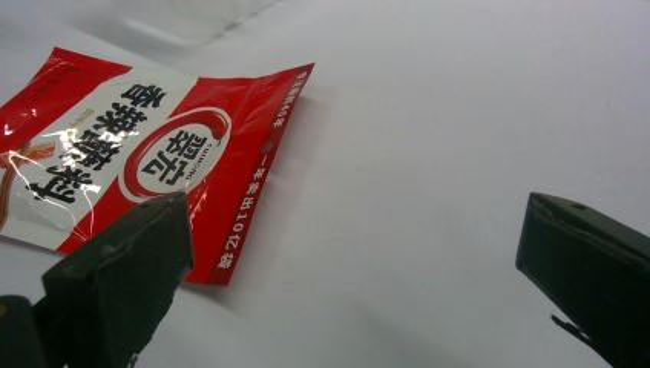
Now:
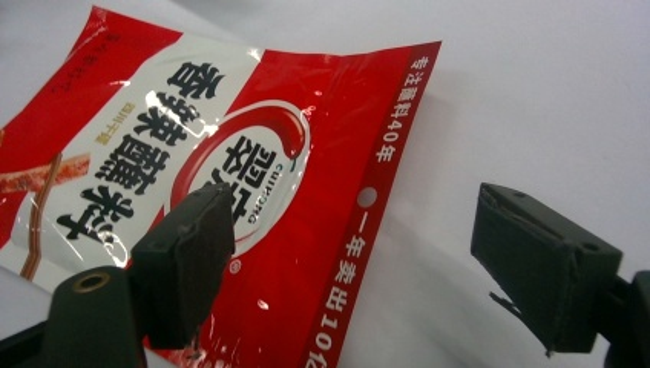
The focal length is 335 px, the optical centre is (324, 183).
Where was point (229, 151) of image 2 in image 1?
[170, 139]
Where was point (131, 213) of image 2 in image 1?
[89, 182]
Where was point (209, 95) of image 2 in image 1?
[155, 105]
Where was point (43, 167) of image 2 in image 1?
[13, 151]
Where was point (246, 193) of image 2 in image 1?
[184, 163]
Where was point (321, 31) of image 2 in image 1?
[240, 66]
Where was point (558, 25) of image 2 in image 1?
[394, 61]
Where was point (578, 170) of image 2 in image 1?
[403, 135]
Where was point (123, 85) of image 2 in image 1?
[83, 97]
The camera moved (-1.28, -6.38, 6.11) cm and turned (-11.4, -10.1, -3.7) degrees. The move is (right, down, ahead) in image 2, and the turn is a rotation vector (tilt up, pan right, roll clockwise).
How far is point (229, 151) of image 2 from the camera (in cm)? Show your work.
Match in image 1: (170, 139)
Lens distortion: small
Corrected for the turn = (170, 139) rotated by (11.4, 10.1, 3.7) degrees = (237, 65)
Parallax in y = 65 - 151 = -86 px
Pixels from centre = 65 - 183 = -118 px
Depth = (focal length * move down - pixels from centre * move ahead) / parallax = (335 * (-6.38) - (-118) * 6.11) / (-86) = (-2137.3 - (-720.98)) / (-86) = -1416.32 / (-86) = 16.5 cm
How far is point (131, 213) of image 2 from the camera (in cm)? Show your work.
Match in image 1: (89, 182)
Lens distortion: small
Corrected for the turn = (89, 182) rotated by (11.4, 10.1, 3.7) degrees = (167, 105)
Parallax in y = 105 - 213 = -108 px
Pixels from centre = 105 - 183 = -78 px
Depth = (focal length * move down - pixels from centre * move ahead) / parallax = (335 * (-6.38) - (-78) * 6.11) / (-108) = (-2137.3 - (-476.58)) / (-108) = -1660.72 / (-108) = 15.4 cm
